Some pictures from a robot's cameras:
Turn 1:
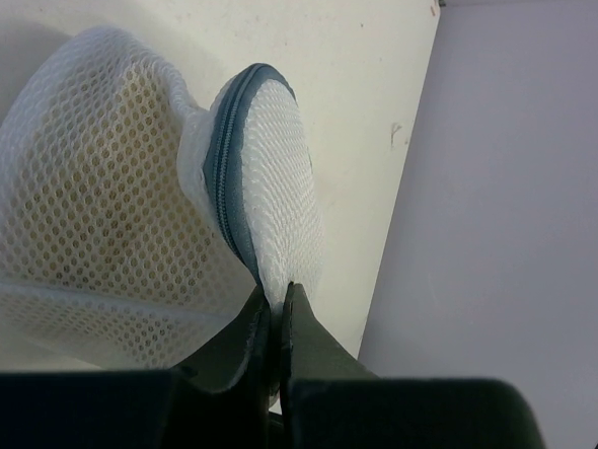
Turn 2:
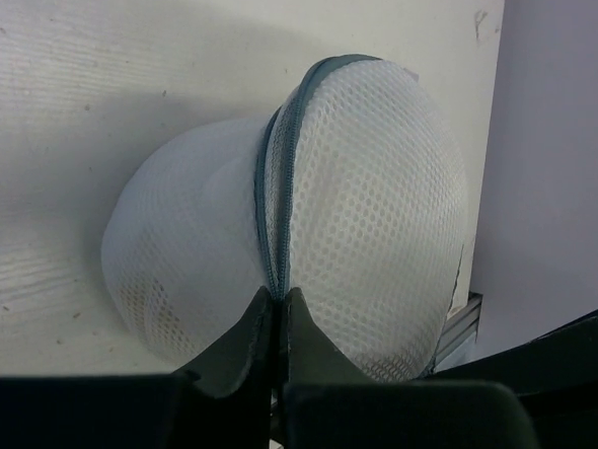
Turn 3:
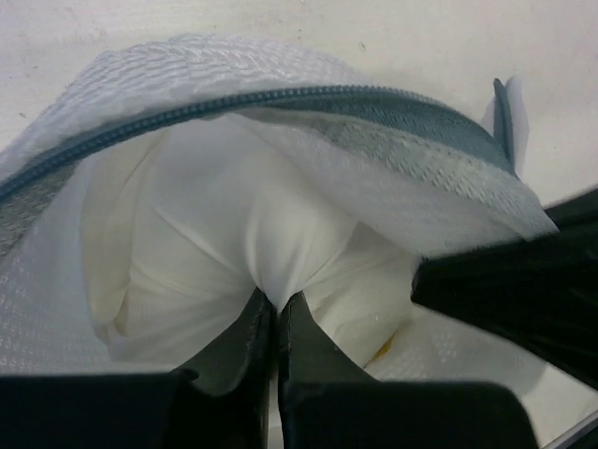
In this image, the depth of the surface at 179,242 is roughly 6.8 inches.
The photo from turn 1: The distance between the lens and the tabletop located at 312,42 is 15.0 inches.
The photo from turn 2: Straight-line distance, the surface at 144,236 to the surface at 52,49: 4.1 inches.
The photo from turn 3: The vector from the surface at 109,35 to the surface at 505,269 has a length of 7.4 inches.
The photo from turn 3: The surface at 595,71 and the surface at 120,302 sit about 14.5 inches from each other.
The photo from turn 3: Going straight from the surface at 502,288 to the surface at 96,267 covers 6.6 inches.
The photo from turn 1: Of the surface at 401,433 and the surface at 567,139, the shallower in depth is the surface at 401,433.
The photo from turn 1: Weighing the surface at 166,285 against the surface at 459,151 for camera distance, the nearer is the surface at 166,285.
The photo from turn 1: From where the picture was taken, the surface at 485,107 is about 27.4 inches away.
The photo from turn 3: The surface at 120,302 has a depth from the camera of 7.2 inches.
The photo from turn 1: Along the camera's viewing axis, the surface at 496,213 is 26.4 inches out.
